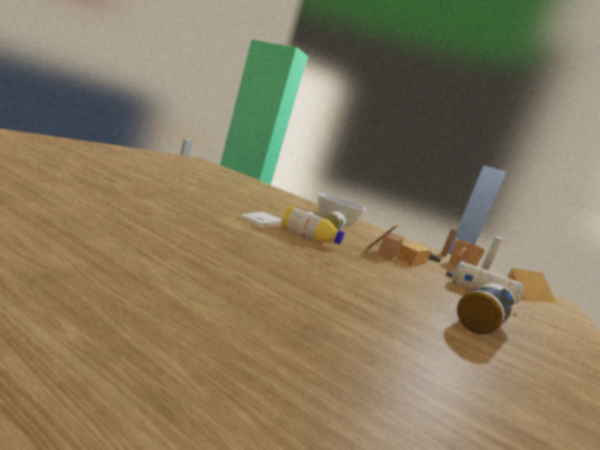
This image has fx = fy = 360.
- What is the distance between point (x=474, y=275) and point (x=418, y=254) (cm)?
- ~13.0 cm.
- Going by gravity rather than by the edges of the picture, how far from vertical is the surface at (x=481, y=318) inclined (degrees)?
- ~0 deg.
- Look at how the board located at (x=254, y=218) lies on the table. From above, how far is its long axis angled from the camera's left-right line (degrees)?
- ~65 deg.
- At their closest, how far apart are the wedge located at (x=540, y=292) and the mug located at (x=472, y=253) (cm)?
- ~8.8 cm.
